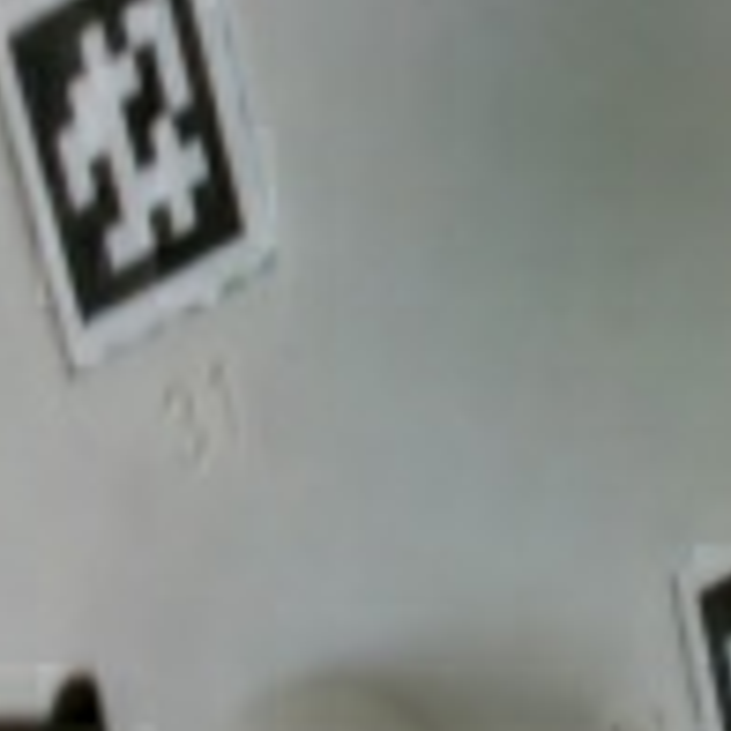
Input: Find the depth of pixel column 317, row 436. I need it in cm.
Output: 14 cm.
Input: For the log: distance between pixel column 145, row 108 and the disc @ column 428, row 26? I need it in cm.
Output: 3 cm.
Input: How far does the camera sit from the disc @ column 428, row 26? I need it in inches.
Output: 5 in.
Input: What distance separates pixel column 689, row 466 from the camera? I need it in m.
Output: 0.14 m.
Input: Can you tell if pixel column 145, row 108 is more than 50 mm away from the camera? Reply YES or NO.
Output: YES.
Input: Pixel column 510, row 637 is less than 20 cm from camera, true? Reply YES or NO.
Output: YES.
